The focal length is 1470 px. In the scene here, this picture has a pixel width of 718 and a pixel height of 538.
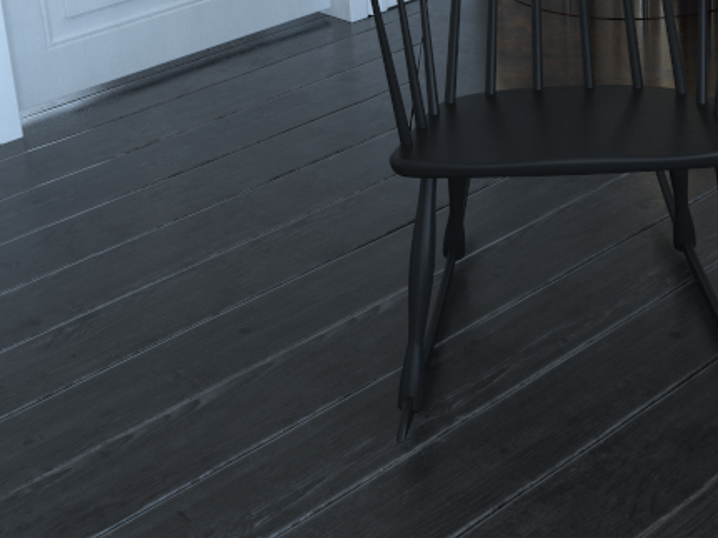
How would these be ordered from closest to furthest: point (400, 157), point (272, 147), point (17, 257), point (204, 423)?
point (400, 157) → point (204, 423) → point (17, 257) → point (272, 147)

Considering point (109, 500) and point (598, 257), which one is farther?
point (598, 257)

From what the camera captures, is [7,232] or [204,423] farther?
[7,232]

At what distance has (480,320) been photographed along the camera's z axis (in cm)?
241

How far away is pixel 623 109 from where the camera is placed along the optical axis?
2235 millimetres

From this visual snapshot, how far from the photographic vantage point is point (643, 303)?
7.90 ft

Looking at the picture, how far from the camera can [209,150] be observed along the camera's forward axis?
3088 mm

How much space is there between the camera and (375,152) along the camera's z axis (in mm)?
3014

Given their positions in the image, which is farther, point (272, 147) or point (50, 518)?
point (272, 147)

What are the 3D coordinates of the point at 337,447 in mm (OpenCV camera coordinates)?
(-28, 244, 2150)

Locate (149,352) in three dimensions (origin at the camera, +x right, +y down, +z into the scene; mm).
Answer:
(-330, 126, 2417)

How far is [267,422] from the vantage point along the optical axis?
222cm

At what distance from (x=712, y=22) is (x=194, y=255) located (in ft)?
5.05

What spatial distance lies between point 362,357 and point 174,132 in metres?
1.02

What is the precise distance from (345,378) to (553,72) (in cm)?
127

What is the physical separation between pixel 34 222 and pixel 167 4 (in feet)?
2.66

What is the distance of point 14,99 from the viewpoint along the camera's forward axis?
319 cm

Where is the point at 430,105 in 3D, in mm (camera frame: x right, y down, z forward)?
(110, -250, 2271)

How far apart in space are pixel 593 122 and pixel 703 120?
0.16 m

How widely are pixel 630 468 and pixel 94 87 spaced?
6.11 feet

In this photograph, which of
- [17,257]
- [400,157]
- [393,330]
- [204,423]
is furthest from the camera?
[17,257]

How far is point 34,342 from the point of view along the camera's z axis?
248 cm

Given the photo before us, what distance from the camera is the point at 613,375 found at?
224cm
